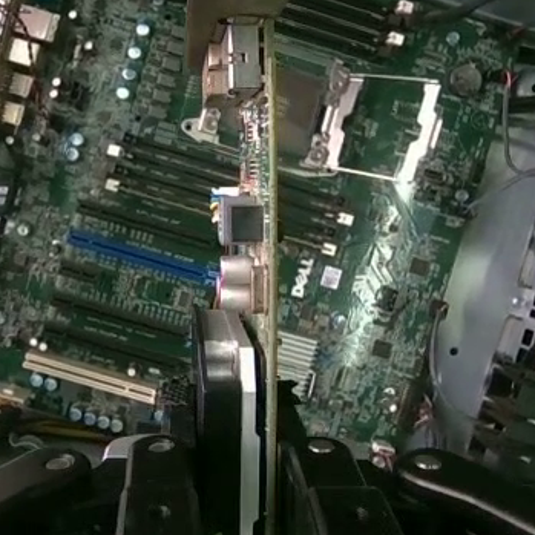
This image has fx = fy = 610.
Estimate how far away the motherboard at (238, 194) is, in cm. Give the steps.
Real size: about 29.5 cm
Opposite edges: (9, 146), (457, 240)
Apparent size = sqrt((457 - 9)^2 + (240 - 146)^2) = 458 px
Depth = focal length * real size / apparent size = 610 * 29.5 / 458 = 39.3 cm
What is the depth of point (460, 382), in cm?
40.9
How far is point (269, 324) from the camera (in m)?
0.13
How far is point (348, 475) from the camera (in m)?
0.10
